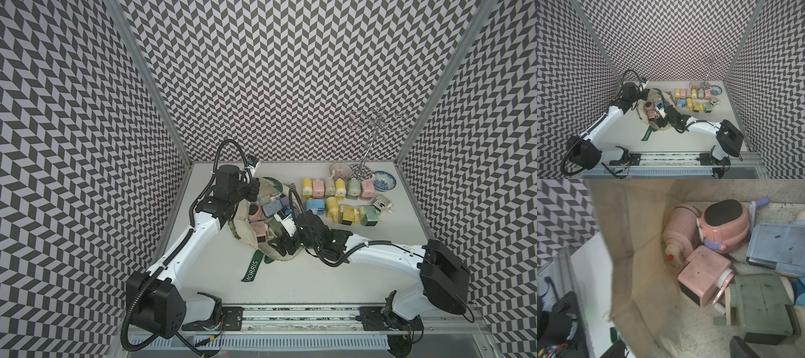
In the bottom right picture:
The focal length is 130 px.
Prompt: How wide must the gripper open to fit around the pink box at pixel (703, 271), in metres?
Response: About 0.055 metres across.

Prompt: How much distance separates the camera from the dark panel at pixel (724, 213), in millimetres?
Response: Estimated at 183 millimetres.

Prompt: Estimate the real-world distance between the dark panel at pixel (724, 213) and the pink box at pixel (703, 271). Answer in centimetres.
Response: Just about 8.1 centimetres.

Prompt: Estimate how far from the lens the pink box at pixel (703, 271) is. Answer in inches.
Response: Estimated at 7.2 inches.

